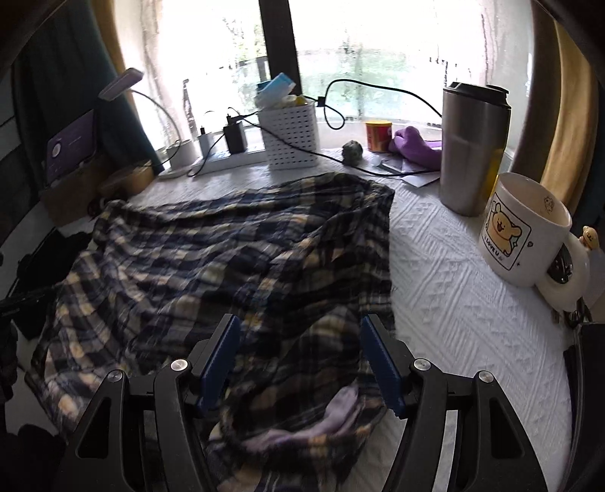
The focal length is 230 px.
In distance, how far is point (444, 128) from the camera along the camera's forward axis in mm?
202

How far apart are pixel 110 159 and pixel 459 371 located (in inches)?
33.06

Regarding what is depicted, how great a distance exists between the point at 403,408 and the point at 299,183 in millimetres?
271

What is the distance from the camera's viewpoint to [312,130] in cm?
35.4

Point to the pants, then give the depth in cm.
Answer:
(227, 257), 21.1 cm

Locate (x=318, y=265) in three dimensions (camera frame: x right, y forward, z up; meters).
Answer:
(0.014, 0.186, -0.005)

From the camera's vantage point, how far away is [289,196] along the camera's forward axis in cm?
27.2

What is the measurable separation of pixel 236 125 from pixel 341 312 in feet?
1.408

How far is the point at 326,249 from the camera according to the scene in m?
0.193

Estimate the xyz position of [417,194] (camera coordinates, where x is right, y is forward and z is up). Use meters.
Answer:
(0.163, 0.288, 0.091)

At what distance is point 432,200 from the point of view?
274 millimetres

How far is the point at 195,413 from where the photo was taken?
5.9 cm

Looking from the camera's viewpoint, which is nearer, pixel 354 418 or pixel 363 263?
pixel 354 418

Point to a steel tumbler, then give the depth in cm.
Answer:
(473, 148), 18.1 cm

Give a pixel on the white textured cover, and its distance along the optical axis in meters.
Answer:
[454, 303], 0.165 meters

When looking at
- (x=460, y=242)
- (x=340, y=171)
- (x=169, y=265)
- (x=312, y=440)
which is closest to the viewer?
(x=312, y=440)

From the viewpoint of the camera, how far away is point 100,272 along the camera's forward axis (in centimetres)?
22.3

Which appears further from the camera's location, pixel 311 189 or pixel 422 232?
pixel 311 189

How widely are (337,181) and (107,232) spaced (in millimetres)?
384

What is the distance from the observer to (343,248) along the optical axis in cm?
19.6

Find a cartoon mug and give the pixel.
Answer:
(526, 231)

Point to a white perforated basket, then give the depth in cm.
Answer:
(291,136), 36.0 cm
